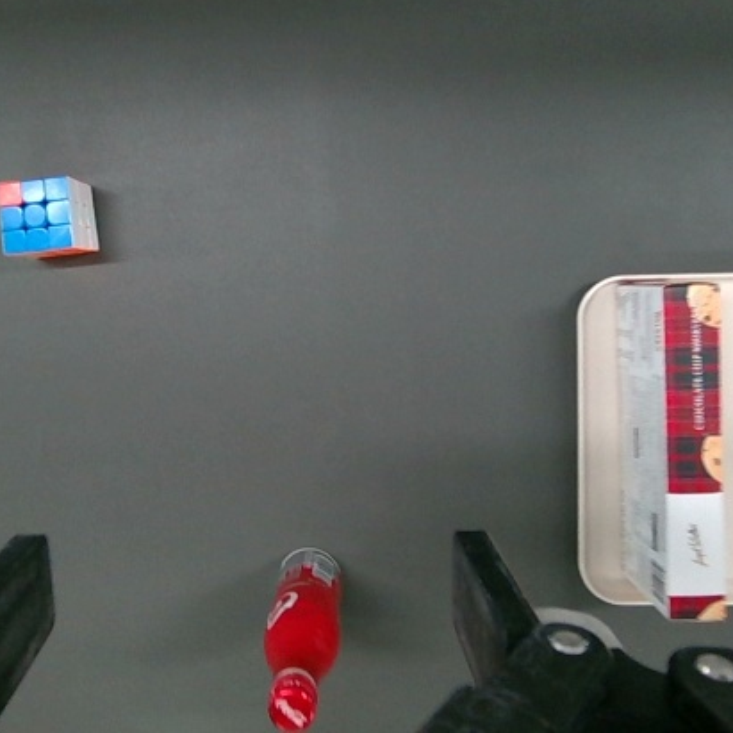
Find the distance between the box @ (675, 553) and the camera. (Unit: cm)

about 47 centimetres

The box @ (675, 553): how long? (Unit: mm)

about 227 millimetres

